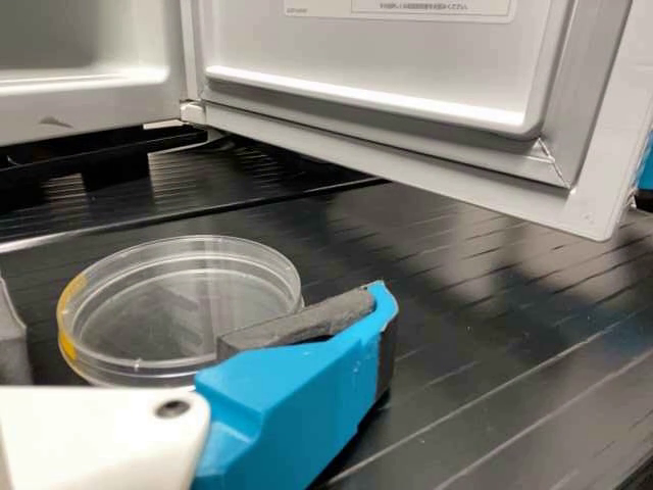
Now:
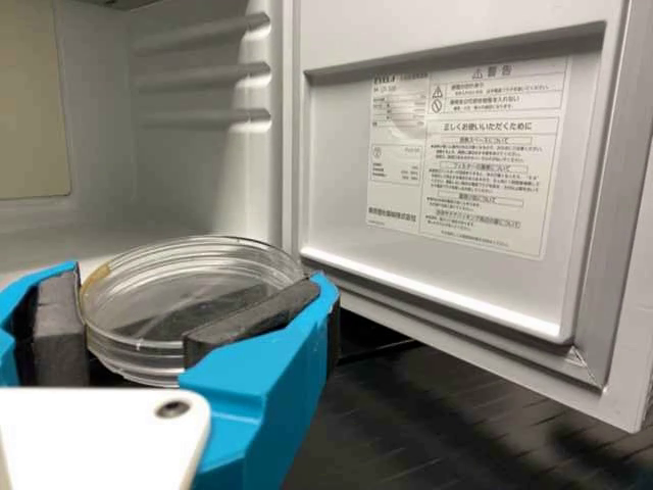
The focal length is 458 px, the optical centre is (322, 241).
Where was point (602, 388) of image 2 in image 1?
[570, 188]
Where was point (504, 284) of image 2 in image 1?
[458, 66]
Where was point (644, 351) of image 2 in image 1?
[634, 130]
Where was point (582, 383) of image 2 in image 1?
[545, 185]
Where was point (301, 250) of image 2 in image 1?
[207, 69]
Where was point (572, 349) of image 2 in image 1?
[538, 142]
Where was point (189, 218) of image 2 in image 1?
[69, 42]
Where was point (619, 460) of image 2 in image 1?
[575, 286]
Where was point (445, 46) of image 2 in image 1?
out of view
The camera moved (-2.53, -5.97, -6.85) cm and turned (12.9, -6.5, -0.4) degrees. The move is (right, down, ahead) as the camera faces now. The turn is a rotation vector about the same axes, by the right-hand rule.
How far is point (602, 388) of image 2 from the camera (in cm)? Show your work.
Same point in image 1: (570, 188)
Lens distortion: small
With the camera's turn undone = (570, 188) rotated by (-12.9, 6.5, 0.4) degrees = (642, 294)
Parallax in y = 294 − 388 = -94 px
Pixels from centre = 294 − 241 = 53 px
Depth = (focal length × move down − pixels from centre × move ahead) ÷ parallax = (458 × (-5.97) − 53 × (-6.85)) ÷ (-94) = (-2734.26 − (-363.05)) ÷ (-94) = -2371.21 ÷ (-94) = 25.2 cm
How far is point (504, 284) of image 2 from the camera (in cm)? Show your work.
Same point in image 1: (458, 66)
Lens distortion: small
With the camera's turn undone = (458, 66) rotated by (-12.9, 6.5, 0.4) degrees = (508, 173)
Parallax in y = 173 − 284 = -111 px
Pixels from centre = 173 − 241 = -68 px
Depth = (focal length × move down − pixels from centre × move ahead) ÷ parallax = (458 × (-5.97) − (-68) × (-6.85)) ÷ (-111) = (-2734.26 − 465.8) ÷ (-111) = -3200.06 ÷ (-111) = 28.8 cm
